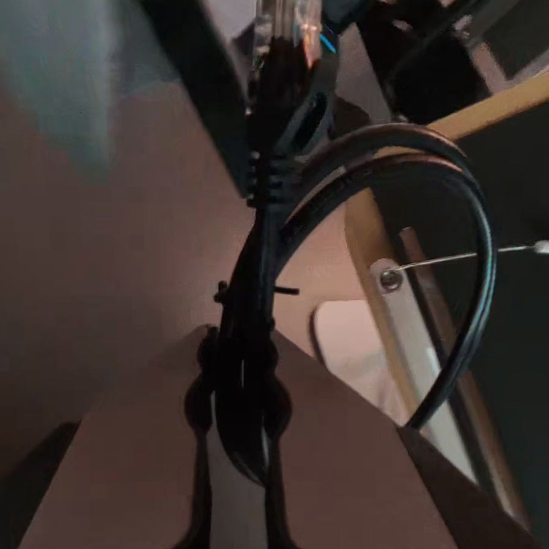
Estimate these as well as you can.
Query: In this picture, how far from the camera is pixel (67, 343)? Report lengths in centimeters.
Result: 21.6
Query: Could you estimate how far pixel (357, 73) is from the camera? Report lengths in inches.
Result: 25.4
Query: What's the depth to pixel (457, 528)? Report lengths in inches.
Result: 2.8
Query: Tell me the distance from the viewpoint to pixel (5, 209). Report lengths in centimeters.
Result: 22.6
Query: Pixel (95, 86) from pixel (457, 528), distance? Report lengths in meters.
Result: 0.083
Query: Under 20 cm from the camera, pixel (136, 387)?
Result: Yes.
